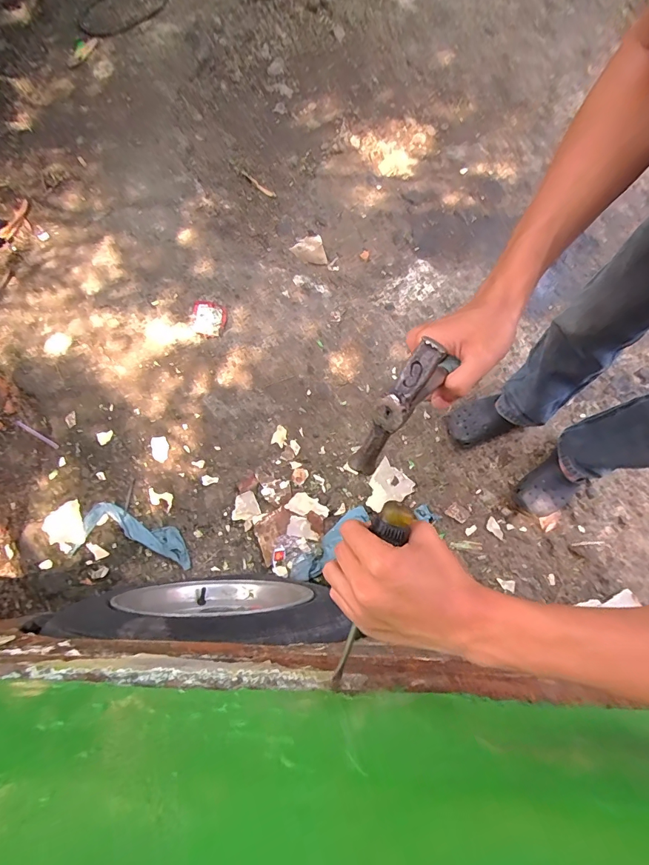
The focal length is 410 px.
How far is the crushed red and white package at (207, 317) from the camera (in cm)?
116.2
